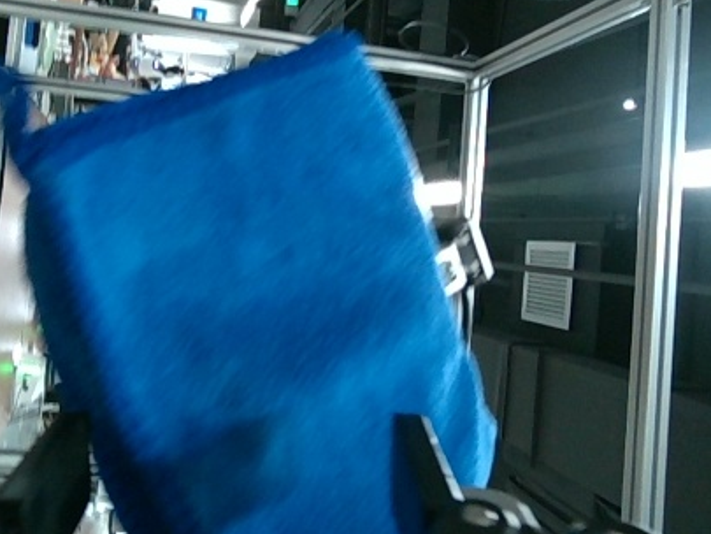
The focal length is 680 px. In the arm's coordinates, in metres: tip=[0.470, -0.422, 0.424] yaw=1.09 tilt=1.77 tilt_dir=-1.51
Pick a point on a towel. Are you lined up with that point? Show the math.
Towel: pixel (243, 325)
Spot straight below the gripper: (240, 467)
Offset right in the image ≈ 0.018 m
Offset up in the image ≈ -0.030 m (as if seen from straight overhead; perspective puts the point's pixel above the landing spot)
Image right, in the arm's axes = (cos(yaw), sin(yaw)) = (cos(1.09), sin(1.09)) = (0.462, 0.887)
Image up, in the arm's axes = (-sin(yaw), cos(yaw)) = (-0.887, 0.462)
Move = offset right × image right + offset up × image up = 0.018 × (0.462, 0.887) + (-0.030) × (-0.887, 0.462) = (0.035, 0.002) m
Target = tip + move = (0.470, -0.422) + (0.035, 0.002) = (0.505, -0.420) m
Distance to move = √(0.035² + 0.002²) = 0.035 m
Lined up (within 0.02 m)? 0.035 ≥ 0.02, so no
